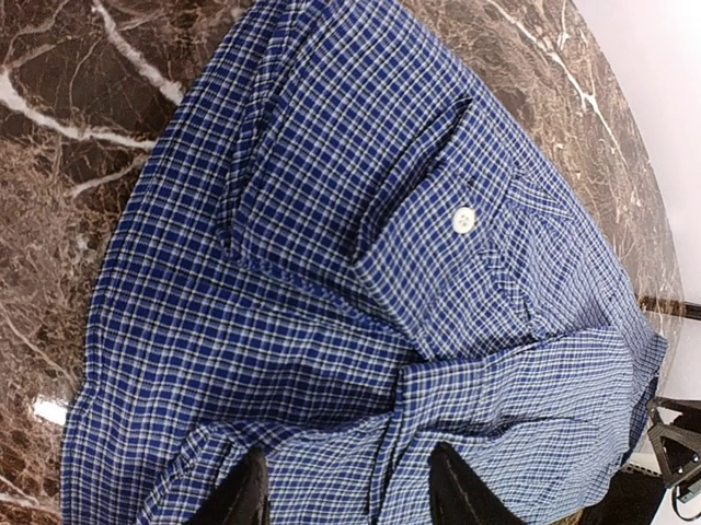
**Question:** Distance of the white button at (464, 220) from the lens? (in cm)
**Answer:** 16.8 cm

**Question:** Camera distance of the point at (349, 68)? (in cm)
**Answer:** 13.2 cm

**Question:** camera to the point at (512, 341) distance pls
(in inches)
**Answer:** 8.3 in

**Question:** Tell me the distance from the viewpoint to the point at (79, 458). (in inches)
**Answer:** 4.3 in

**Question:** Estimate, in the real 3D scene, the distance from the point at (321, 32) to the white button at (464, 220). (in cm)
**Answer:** 10.3 cm

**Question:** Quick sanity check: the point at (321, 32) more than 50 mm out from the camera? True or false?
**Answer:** true

